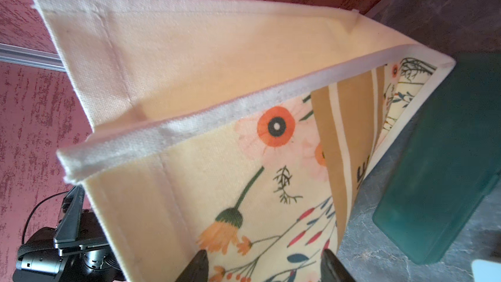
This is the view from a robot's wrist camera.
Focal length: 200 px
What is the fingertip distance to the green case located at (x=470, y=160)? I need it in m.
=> 0.204
